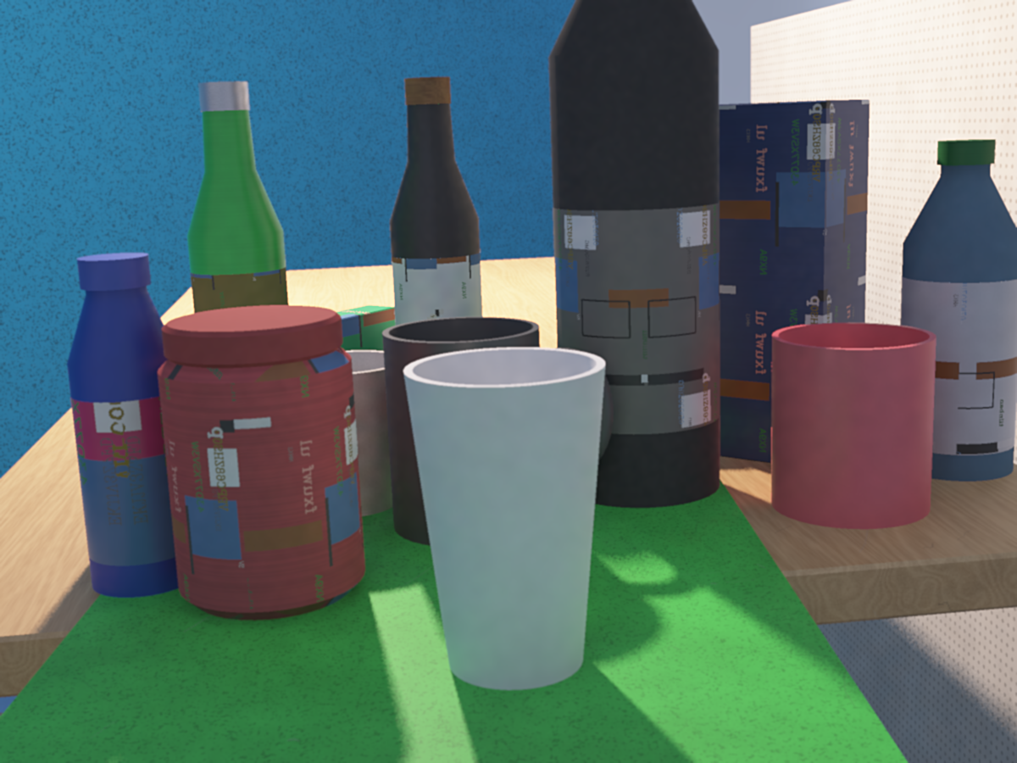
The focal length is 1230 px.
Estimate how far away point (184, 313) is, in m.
1.44
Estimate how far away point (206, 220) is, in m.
0.76
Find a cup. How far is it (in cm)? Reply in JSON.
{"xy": [509, 505], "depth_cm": 42.2}
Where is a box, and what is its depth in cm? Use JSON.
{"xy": [785, 243], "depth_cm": 69.5}
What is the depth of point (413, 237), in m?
0.80
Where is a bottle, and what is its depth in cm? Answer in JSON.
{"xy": [966, 312], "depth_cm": 65.8}
